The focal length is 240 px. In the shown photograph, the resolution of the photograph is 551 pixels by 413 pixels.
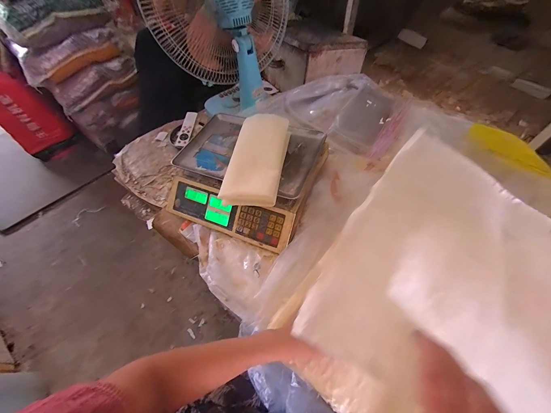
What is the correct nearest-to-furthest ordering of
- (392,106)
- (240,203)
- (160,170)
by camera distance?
(240,203) < (160,170) < (392,106)

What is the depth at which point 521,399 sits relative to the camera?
0.253m

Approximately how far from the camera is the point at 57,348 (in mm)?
859

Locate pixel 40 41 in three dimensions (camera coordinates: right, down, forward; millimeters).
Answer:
(-968, -679, 981)

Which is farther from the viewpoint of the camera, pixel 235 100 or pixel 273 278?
pixel 235 100

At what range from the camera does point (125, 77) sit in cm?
132.3

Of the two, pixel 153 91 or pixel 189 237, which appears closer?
pixel 189 237

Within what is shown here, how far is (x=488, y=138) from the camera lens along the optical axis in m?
0.704

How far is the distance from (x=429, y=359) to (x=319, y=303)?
101 millimetres

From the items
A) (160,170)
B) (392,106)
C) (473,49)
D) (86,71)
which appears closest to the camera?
(160,170)

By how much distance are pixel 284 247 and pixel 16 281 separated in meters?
1.392

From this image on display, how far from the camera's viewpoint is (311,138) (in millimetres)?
606

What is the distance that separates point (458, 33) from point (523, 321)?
1.212 metres

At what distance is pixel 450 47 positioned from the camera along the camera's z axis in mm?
1037

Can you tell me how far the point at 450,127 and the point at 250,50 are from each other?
64.7 centimetres

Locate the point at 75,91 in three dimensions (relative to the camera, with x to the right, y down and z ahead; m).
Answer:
(-1.017, -0.586, 1.209)

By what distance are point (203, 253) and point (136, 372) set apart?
273 millimetres

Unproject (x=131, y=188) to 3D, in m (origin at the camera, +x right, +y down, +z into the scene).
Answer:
(-0.447, -0.056, 0.737)

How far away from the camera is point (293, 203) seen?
1.721 ft

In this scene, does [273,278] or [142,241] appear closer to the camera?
[273,278]

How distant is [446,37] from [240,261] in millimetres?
1294

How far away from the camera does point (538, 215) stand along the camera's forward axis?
467 millimetres

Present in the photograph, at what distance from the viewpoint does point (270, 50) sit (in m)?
0.779
